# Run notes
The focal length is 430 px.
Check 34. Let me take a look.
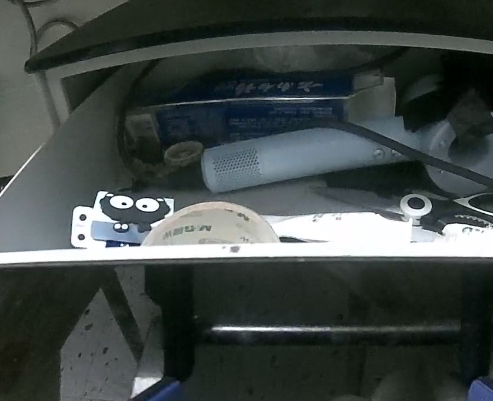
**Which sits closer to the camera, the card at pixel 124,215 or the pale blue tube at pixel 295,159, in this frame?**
card

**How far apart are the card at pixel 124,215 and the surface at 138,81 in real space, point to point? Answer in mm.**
173

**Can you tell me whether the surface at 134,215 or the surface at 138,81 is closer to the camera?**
surface at 134,215

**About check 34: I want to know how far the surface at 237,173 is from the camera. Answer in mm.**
344

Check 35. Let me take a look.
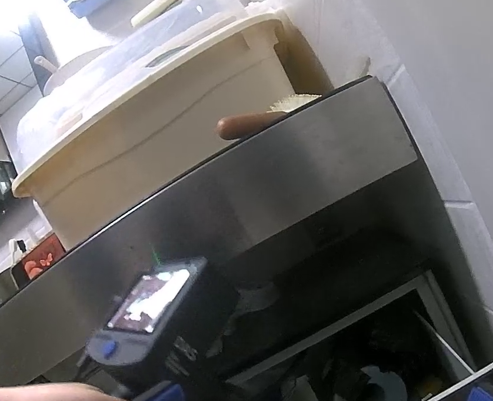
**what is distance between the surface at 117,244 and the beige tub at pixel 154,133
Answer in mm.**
219

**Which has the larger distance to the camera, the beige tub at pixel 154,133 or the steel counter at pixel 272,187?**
beige tub

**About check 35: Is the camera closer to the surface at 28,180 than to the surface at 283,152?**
No.

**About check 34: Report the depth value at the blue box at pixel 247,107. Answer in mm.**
369

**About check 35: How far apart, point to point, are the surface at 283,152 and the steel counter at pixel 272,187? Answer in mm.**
27

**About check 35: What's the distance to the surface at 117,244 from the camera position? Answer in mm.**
331

